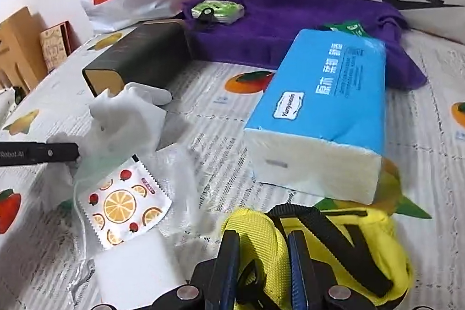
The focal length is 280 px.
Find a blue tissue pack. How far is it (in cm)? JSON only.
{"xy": [314, 133], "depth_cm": 16.3}
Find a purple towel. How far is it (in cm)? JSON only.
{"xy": [261, 38], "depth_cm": 29.5}
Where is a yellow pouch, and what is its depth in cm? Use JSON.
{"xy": [355, 240], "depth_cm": 13.3}
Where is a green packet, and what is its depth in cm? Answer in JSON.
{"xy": [228, 11], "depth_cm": 40.3}
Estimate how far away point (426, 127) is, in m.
0.23
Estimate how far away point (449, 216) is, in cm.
17.4
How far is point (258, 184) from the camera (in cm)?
21.2
